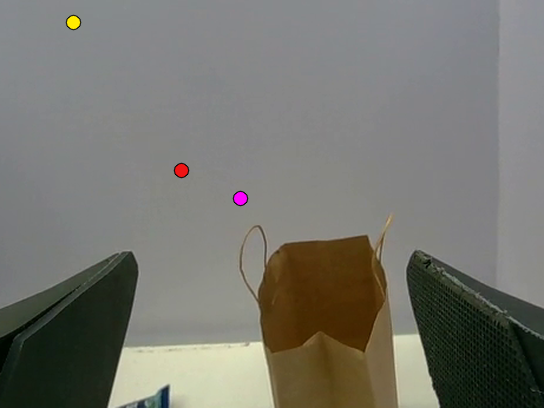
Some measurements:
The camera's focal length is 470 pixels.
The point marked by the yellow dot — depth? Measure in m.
0.820 m.
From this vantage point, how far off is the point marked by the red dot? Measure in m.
0.894 m.
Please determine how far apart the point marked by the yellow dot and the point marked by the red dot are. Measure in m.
0.325 m.
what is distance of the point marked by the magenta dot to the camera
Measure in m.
0.901 m.
